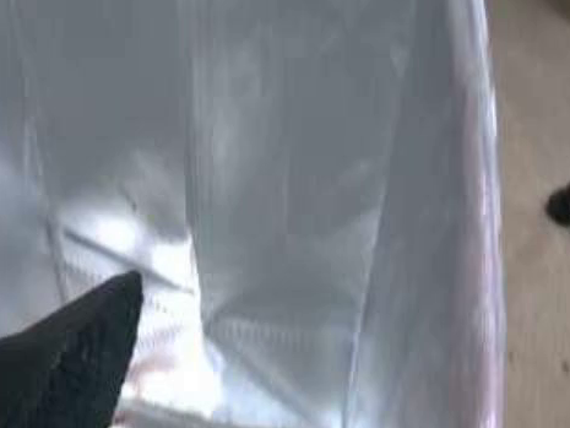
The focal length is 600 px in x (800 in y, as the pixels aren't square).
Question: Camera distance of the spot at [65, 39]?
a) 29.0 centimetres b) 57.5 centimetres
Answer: a) 29.0 centimetres

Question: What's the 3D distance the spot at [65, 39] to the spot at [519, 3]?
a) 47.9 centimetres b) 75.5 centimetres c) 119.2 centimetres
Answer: b) 75.5 centimetres

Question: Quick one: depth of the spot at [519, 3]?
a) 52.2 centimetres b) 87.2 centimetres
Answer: b) 87.2 centimetres

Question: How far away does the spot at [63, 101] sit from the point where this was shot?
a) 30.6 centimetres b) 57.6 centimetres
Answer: a) 30.6 centimetres

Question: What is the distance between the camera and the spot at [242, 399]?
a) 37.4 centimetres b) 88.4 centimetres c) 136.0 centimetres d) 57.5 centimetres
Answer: a) 37.4 centimetres

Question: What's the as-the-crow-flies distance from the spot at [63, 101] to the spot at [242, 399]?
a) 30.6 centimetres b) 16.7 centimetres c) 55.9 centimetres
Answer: b) 16.7 centimetres

